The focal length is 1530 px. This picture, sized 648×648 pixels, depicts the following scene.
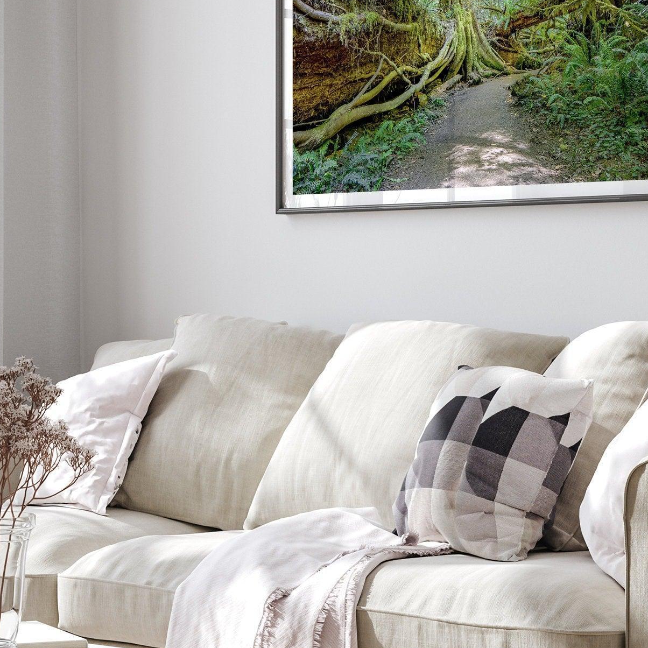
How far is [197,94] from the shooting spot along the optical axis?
4348 millimetres

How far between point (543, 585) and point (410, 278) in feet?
4.92

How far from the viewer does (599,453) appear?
3.00 metres

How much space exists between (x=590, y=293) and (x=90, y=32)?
1.84 metres

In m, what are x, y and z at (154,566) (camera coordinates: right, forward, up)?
(-0.33, 2.95, -0.46)

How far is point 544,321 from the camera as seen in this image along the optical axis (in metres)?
3.70

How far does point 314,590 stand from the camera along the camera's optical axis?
2.71m

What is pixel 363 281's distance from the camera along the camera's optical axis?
13.1ft

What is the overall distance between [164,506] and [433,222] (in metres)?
0.98

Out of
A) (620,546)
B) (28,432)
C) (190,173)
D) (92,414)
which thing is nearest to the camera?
(28,432)

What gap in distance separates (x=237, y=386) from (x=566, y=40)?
114cm

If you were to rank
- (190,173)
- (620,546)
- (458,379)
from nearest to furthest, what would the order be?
(620,546)
(458,379)
(190,173)

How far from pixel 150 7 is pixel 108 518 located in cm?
170

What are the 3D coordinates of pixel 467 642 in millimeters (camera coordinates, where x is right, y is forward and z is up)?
(235, 2528, -520)

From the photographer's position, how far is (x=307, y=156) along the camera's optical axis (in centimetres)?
408

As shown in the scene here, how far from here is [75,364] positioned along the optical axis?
15.0 feet

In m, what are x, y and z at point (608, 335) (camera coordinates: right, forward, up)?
(0.58, 3.12, -0.02)

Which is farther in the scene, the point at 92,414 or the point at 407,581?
the point at 92,414

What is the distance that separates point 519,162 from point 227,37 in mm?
1013

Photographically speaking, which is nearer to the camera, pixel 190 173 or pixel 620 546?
pixel 620 546

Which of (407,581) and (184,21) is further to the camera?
(184,21)

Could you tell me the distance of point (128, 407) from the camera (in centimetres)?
371

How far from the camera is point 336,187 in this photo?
13.2ft
